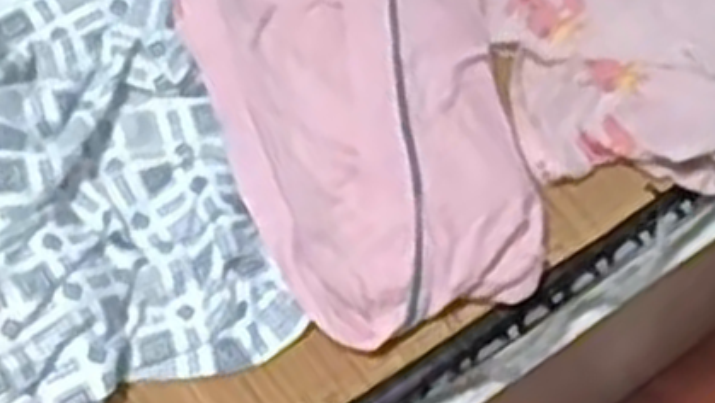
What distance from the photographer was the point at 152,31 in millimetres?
823

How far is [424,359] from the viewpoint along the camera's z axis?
0.765 meters

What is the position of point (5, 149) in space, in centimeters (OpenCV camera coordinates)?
(-18.9, -2.8, 72.9)

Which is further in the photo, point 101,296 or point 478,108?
point 478,108

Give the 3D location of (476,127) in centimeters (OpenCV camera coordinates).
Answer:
(7.0, -4.4, 80.6)

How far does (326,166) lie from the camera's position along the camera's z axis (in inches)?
30.77

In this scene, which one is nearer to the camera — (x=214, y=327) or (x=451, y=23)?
(x=214, y=327)

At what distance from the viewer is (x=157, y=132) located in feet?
2.637

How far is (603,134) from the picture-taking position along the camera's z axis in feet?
2.720

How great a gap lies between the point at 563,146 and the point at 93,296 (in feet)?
0.977

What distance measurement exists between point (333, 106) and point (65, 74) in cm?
16.0

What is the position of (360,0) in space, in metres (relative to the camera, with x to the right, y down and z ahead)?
(0.002, -0.122, 0.835)

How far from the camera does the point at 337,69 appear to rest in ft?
2.658

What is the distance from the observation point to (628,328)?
1.238m

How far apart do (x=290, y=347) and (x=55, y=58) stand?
22.9 cm

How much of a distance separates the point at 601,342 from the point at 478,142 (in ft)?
1.584

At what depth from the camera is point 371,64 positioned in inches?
31.79

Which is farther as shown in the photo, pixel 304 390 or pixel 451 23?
pixel 451 23

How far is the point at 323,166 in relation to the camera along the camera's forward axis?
30.79 inches

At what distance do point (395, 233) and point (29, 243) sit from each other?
7.84 inches

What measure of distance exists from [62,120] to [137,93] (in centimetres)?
5.6
